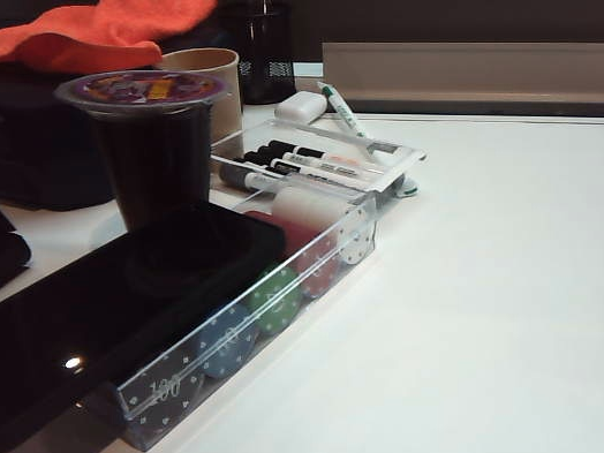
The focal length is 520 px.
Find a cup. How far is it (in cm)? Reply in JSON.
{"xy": [148, 114], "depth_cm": 27.7}
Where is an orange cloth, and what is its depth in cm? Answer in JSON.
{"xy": [110, 35], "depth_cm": 45.2}
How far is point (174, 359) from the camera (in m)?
0.23
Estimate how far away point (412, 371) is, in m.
0.27
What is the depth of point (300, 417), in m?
0.25
